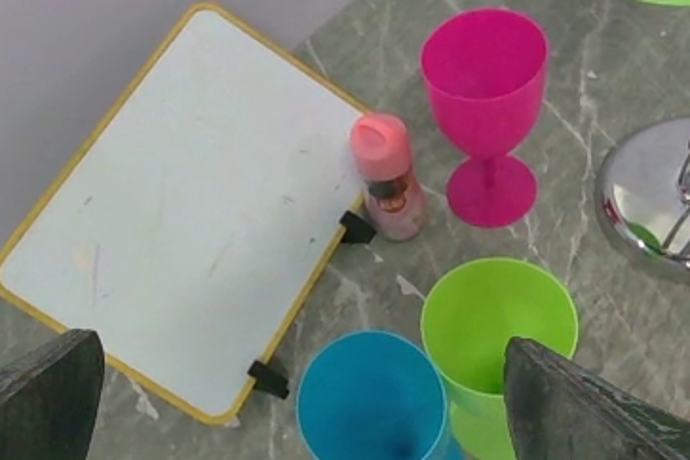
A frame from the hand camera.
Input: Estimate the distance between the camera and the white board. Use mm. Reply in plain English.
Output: It's about 585 millimeters away.
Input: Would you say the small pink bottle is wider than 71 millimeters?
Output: no
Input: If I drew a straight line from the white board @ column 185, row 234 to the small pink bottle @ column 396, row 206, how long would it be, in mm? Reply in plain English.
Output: roughly 167 millimeters
